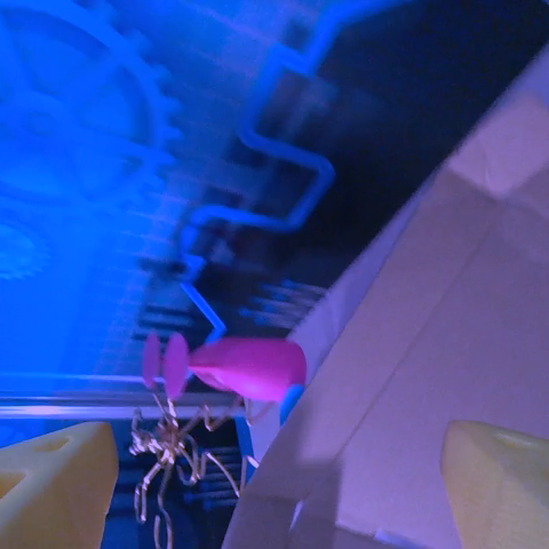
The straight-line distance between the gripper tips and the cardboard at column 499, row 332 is 17.6 cm.
